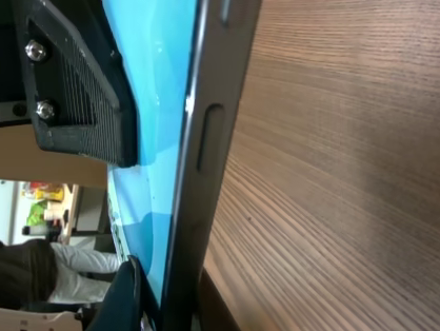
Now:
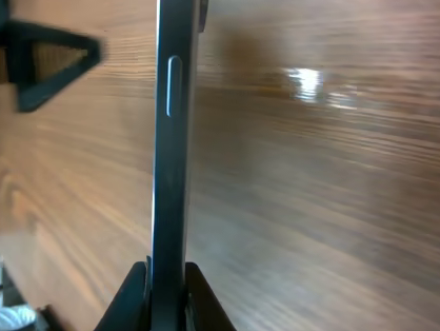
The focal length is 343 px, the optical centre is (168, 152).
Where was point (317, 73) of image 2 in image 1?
out of view
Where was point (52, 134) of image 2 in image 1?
hidden
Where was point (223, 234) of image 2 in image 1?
[397, 244]
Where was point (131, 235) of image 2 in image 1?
[274, 220]
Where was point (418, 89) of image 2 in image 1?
out of view
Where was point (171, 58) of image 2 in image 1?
moved
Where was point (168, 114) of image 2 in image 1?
moved
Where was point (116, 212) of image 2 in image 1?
[261, 194]
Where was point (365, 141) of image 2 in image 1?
out of view
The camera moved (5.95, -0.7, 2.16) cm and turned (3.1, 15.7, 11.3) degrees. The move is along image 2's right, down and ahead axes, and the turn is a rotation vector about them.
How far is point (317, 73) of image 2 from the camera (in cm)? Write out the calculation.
Match in image 1: out of view, so can't triangulate
Estimated depth ≈ 18.2 cm
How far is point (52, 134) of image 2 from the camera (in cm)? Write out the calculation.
Match in image 1: hidden, so can't triangulate
Estimated depth ≈ 47.4 cm
